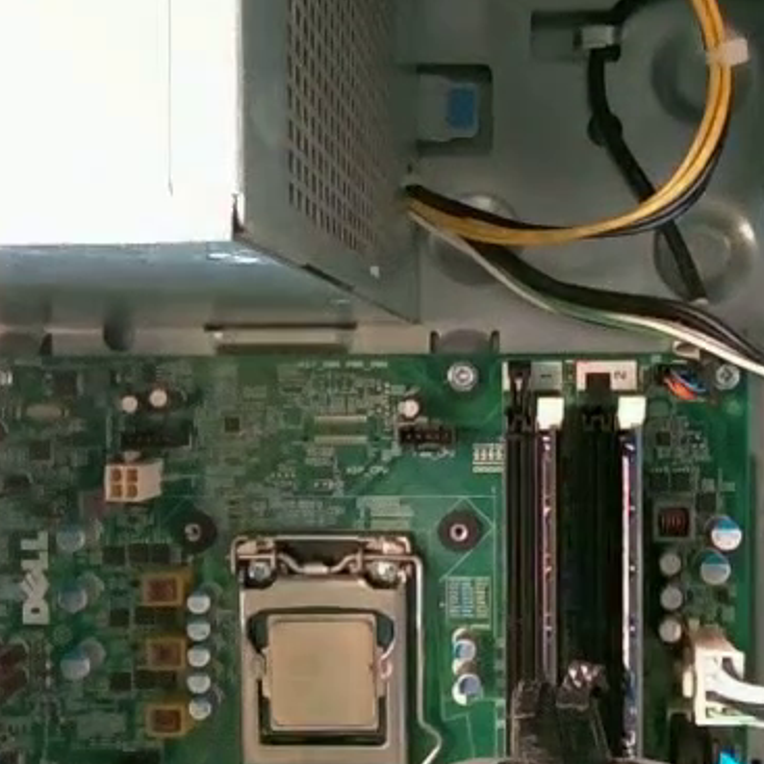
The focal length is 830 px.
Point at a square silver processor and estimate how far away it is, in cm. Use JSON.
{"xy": [323, 683], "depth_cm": 22.8}
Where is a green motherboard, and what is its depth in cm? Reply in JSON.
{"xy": [82, 554], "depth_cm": 23.4}
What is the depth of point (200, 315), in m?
0.205
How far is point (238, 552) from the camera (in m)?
0.229
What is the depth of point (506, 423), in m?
0.229
